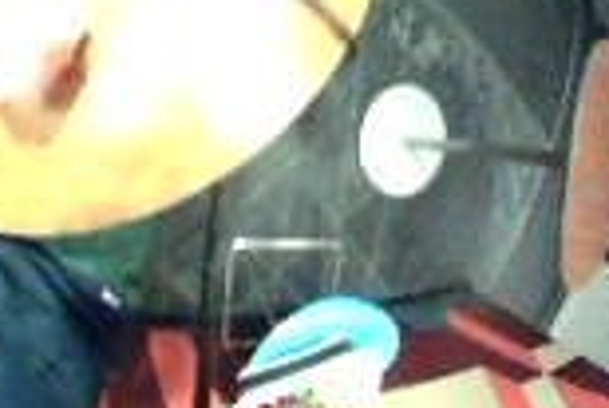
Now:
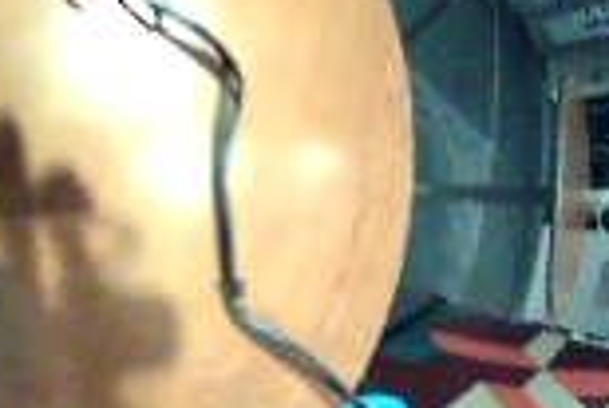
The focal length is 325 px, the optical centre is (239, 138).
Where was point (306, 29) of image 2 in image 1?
out of view
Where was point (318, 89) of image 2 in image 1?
out of view
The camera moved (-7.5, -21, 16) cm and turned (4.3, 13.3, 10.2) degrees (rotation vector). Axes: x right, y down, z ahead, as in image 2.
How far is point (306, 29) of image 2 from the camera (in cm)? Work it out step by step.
Match in image 1: out of view, so can't triangulate
Depth by eye ≈ 19.5 cm
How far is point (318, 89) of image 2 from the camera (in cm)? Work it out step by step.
Match in image 1: out of view, so can't triangulate
Depth by eye ≈ 19.3 cm
